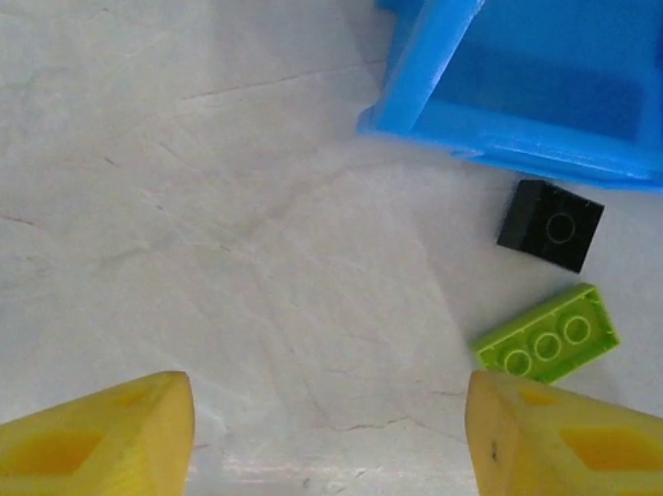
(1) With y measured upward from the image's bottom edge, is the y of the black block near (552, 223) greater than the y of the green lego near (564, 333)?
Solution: yes
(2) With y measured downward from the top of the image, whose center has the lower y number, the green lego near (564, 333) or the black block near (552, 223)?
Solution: the black block
